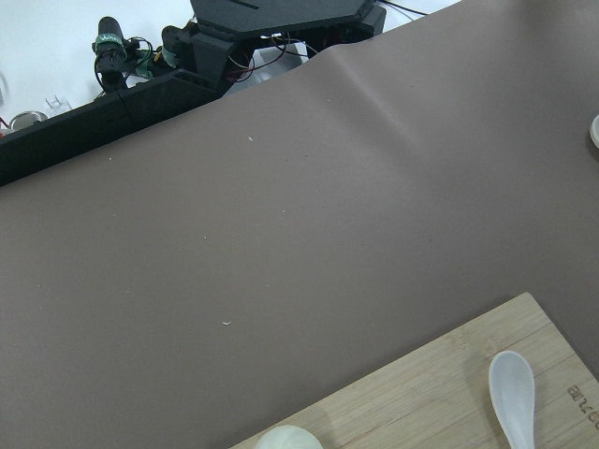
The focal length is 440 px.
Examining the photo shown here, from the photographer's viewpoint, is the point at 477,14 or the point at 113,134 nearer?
the point at 113,134

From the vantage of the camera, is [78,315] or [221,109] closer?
[78,315]

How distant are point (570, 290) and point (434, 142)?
0.689 ft

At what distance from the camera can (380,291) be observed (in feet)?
1.386

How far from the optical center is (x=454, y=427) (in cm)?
35.0

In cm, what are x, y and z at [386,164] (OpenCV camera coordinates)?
(9.8, -7.1, 49.4)

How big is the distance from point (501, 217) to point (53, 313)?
45.9cm

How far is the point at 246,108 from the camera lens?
53.6 cm

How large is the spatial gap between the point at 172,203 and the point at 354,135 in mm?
222

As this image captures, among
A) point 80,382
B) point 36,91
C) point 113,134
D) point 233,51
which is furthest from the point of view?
point 36,91

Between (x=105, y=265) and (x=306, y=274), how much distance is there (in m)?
0.203

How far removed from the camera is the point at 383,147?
0.505 m

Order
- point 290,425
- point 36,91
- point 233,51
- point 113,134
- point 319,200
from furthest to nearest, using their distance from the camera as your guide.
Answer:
point 36,91 → point 233,51 → point 113,134 → point 319,200 → point 290,425

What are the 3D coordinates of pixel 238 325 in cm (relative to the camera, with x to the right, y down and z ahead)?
(-5.8, 9.2, 40.8)

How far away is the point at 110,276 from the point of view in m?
0.433

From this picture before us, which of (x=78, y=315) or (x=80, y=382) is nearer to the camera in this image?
(x=80, y=382)

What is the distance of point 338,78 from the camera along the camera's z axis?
0.558 m

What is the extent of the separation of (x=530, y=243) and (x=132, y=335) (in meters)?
0.402

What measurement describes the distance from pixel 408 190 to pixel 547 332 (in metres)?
0.191

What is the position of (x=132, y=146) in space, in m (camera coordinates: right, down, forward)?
(-0.196, -0.095, 0.510)

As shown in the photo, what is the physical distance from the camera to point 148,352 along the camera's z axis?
397mm

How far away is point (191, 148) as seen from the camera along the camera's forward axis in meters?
0.507

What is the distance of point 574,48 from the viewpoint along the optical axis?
580 mm
